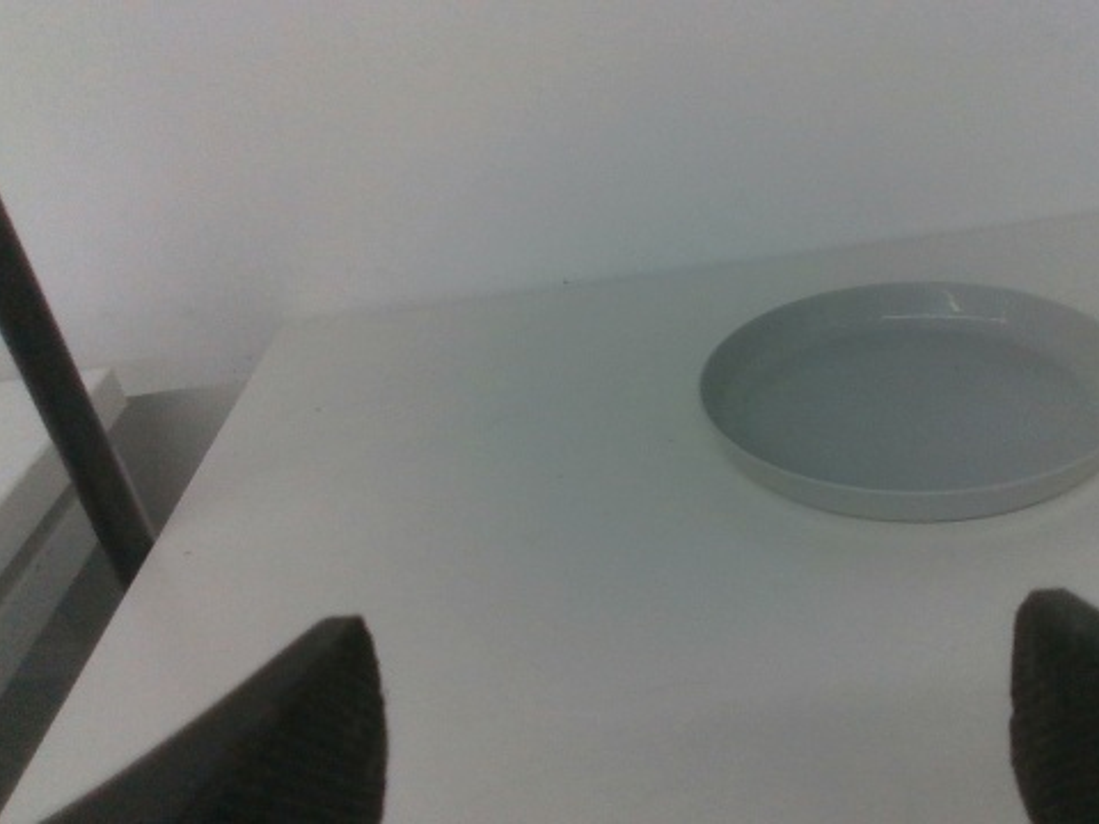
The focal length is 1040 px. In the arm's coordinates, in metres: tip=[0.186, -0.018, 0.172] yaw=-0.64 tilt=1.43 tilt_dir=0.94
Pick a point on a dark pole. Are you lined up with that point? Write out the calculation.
Dark pole: at (35, 344)
Where the gripper would land if lowered straight down: below the picture
Gap right in the picture ≈ -0.247 m
Gap up in the picture ≈ 0.268 m
Picture right, in the arm's axes = (cos(yaw), sin(yaw)) = (cos(-0.64), sin(-0.64)) = (0.802, -0.597)
Picture up, in the arm's axes = (-sin(yaw), cos(yaw)) = (0.597, 0.802)
Move = gap right * picture right + gap up * picture up = -0.247 * (0.802, -0.597) + 0.268 * (0.597, 0.802) = (-0.038, 0.362) m
New position = tip + move = (0.186, -0.018) + (-0.038, 0.362) = (0.148, 0.344) m
Length of the move = sqrt((-0.038)^2 + 0.362^2) = 0.364 m
Lined up (within 0.02 m)? 0.364 >= 0.02, so no
